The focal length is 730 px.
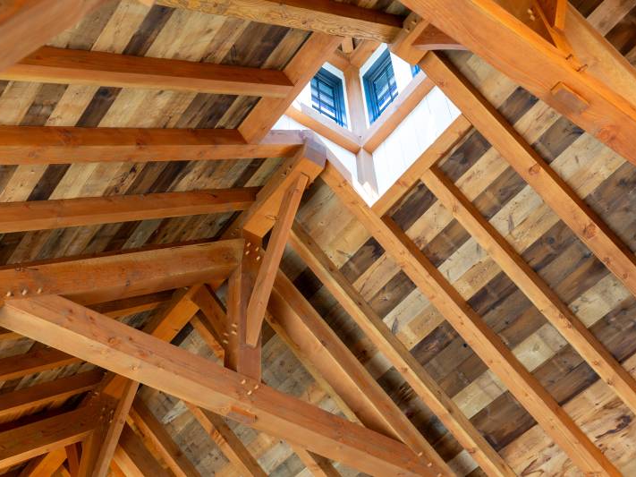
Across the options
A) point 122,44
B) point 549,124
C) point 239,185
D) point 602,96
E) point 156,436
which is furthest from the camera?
point 156,436

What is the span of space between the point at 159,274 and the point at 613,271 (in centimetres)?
236

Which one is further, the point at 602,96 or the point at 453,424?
the point at 453,424

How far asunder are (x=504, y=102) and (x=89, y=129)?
2.03 metres

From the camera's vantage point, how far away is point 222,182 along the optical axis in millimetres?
4236

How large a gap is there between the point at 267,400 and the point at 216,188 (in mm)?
1248

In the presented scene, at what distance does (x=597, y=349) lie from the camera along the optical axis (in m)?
3.99

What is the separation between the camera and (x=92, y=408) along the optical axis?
5.44 meters

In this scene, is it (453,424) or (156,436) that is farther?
(156,436)

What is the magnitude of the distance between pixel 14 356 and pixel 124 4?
2.70 meters

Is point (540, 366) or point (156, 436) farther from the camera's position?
point (156, 436)

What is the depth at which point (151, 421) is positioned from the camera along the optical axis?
224 inches

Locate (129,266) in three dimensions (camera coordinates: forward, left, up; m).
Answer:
(3.82, 0.98, -0.14)

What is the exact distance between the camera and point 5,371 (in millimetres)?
4449

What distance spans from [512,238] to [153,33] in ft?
7.28

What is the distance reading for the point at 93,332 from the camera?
340 centimetres

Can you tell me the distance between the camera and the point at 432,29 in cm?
348

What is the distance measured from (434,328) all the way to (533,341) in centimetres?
60

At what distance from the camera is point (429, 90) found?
4495 mm

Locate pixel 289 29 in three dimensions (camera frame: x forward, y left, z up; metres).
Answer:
(3.41, 0.13, 0.97)

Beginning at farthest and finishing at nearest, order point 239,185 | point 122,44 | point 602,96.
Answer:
1. point 239,185
2. point 122,44
3. point 602,96

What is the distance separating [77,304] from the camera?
3.41 metres

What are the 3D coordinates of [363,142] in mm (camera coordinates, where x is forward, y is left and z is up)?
(4935, -306, 643)
